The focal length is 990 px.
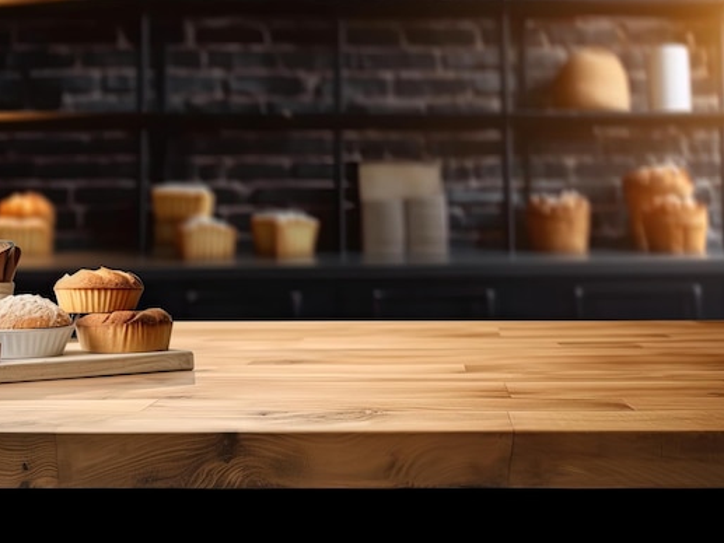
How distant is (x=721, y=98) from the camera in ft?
11.8

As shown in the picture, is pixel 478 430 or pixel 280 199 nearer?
pixel 478 430

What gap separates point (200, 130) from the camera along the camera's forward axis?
368 cm

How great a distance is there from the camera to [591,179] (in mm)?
3839

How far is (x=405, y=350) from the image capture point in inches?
48.3

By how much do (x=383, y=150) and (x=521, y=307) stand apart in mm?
1036

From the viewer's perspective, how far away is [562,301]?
9.97 ft

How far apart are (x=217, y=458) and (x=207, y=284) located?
233 cm

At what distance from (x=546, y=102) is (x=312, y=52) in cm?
92

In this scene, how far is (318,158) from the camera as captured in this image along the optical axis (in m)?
3.78

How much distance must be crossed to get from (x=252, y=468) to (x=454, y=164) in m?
3.20

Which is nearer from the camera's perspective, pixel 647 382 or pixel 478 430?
pixel 478 430

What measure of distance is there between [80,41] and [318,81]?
913 millimetres

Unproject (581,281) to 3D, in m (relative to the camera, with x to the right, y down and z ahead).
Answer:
(0.68, 0.03, 3.05)

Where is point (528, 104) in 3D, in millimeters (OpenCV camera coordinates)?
(645, -648, 3825)

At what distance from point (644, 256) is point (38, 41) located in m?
2.36

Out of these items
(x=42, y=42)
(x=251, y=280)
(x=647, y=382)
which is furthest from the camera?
(x=42, y=42)

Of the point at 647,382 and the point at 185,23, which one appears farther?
the point at 185,23

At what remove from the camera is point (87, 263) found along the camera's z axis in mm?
3101

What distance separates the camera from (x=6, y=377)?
968 mm

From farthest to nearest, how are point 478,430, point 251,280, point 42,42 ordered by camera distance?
point 42,42 → point 251,280 → point 478,430

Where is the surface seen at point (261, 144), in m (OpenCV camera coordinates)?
(-0.39, -0.48, 3.78)

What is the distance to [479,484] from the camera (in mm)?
693
